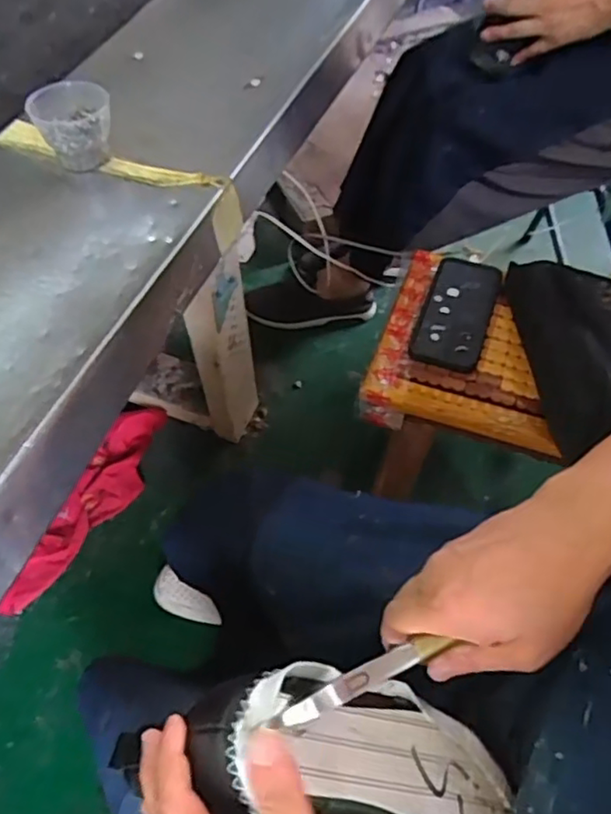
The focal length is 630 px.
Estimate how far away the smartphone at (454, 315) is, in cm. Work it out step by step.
Opposite edges: (470, 261), (439, 367)
Real size parallel to the image plane ≈ 13.3 cm
Apparent size = √((470 − 439)² + (367 − 261)²) = 110 px
Depth = focal length × real size / apparent size = 630 × 13.3 / 110 = 76.2 cm
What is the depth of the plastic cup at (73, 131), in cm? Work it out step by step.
Opposite edges: (70, 80), (70, 170)
Real size parallel to the image plane ≈ 7.6 cm
Apparent size = 170 − 80 = 90 px
Depth = focal length × real size / apparent size = 630 × 7.6 / 90 = 53.2 cm
